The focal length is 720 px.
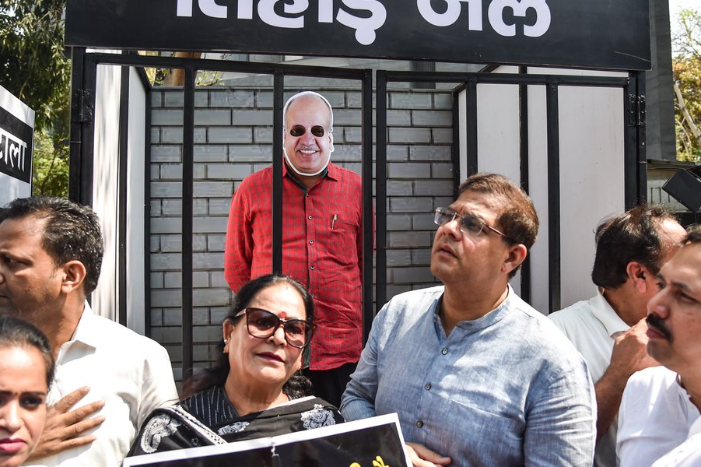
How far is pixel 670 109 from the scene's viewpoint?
1333 cm

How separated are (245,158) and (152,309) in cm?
147

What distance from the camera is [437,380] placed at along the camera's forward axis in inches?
85.9

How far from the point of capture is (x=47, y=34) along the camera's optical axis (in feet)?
37.3

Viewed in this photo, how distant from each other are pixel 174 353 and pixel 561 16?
4.23 m

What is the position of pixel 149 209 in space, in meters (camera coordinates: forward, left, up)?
(6.01, 1.65, 0.19)

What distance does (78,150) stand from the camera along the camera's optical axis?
3091mm

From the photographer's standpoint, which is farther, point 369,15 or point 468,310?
point 369,15

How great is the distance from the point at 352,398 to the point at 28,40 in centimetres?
1076

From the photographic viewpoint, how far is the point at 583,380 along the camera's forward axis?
212 centimetres

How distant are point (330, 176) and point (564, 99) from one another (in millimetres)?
1730

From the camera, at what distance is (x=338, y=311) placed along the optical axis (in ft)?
12.8

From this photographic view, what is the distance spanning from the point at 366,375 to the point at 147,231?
3.96 m

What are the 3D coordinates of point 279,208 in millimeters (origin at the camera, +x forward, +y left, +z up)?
(3255, 316, 110)

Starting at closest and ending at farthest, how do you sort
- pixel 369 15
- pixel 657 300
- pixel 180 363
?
pixel 657 300 → pixel 369 15 → pixel 180 363

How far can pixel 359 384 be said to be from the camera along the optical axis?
2.48 meters

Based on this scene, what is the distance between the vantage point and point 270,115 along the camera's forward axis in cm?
618

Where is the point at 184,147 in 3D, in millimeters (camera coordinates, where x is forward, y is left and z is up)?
(3159, 716, 372)

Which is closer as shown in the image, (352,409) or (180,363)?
(352,409)

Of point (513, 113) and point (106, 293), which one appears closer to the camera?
point (106, 293)

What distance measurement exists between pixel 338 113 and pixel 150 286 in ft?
7.05

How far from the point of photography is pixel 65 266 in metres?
2.31

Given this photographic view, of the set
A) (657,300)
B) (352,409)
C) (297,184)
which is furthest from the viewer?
(297,184)
